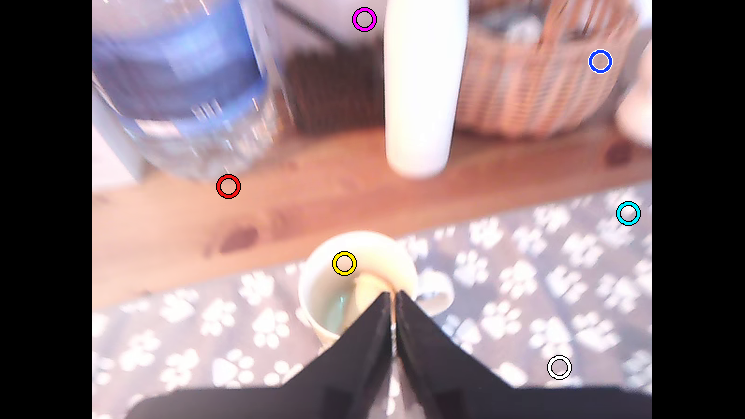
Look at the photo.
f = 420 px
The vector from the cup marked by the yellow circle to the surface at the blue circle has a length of 0.293 m.
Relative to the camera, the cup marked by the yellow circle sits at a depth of 0.331 m.
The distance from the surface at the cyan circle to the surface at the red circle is 0.400 m.
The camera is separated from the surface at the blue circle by 0.386 m.
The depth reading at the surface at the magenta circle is 0.515 m.
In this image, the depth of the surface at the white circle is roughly 0.325 m.
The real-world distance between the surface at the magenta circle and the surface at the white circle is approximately 0.426 m.
